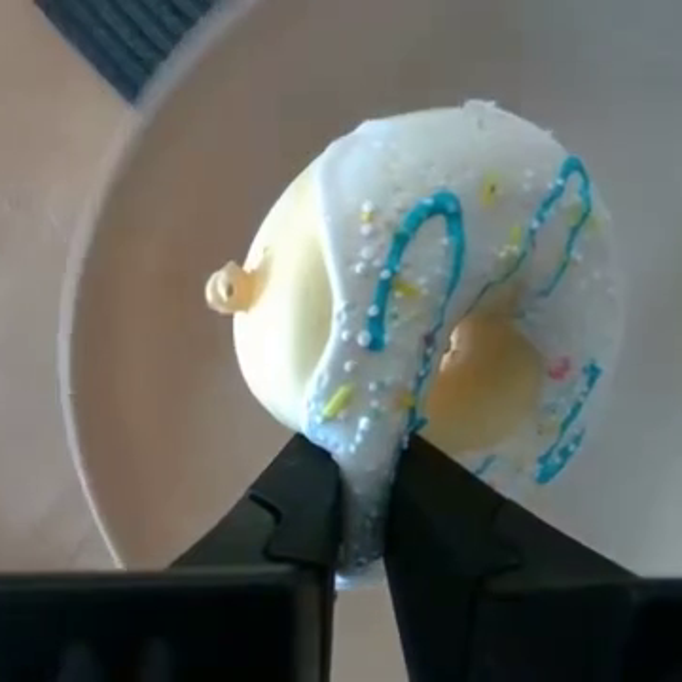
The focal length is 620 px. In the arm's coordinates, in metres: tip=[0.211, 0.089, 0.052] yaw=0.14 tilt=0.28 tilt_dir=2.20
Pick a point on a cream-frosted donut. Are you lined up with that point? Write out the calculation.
Cream-frosted donut: pixel (440, 341)
Spot straight below the gripper: (380, 394)
Error right in the picture ≈ 0.011 m
Error up in the picture ≈ 0.022 m
Picture right, in the arm's axes = (cos(yaw), sin(yaw)) = (cos(0.14), sin(0.14)) = (0.990, 0.140)
Picture up, in the arm's axes = (-sin(yaw), cos(yaw)) = (-0.140, 0.990)
Move = error right × picture right + error up × picture up = 0.011 × (0.990, 0.140) + 0.022 × (-0.140, 0.990) = (0.008, 0.023) m
Goal = tip + move = (0.211, 0.089) + (0.008, 0.023) = (0.219, 0.112) m
Distance to move = √(0.008² + 0.023²) = 0.024 m
Lined up (within 0.02 m)? 0.024 ≥ 0.02, so no
